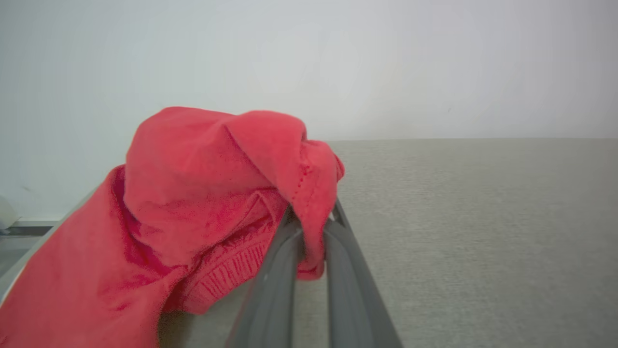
Query: Say the depth of the spot at (54, 86). A rough figure will do. Answer in a sentence.
Result: The z-distance from the camera to the spot at (54, 86) is 424 mm.
Query: What depth does the camera see the spot at (503, 319) at? A rough figure will do. Answer in a sentence.
Result: From where the picture was taken, the spot at (503, 319) is about 153 mm away.
Query: Which lies at the greater depth: the spot at (544, 204) or the spot at (73, 152)? Answer in a sentence.
Result: Comparing the spot at (73, 152) and the spot at (544, 204), the more distant object is the spot at (73, 152).
Query: Kindly provide the distance between the spot at (503, 319) and the spot at (73, 152). A rough figure will do. Answer in a sentence.
Result: distance from the spot at (503, 319) to the spot at (73, 152) is roughly 772 mm
Query: So which is further, the spot at (55, 86) or the spot at (436, 250)? Answer in a sentence.
Result: Comparing the spot at (55, 86) with the spot at (436, 250), the object at greater depth is the spot at (55, 86).
Query: Does the gap between the lens and the spot at (118, 40) exceed 900 mm? Write 1 for yes and 0 for no.
Result: 0
Query: Work out how far the spot at (54, 86) is from the spot at (436, 250). A rough figure will do. Answer in a sentence.
Result: The spot at (54, 86) and the spot at (436, 250) sit about 695 mm from each other.
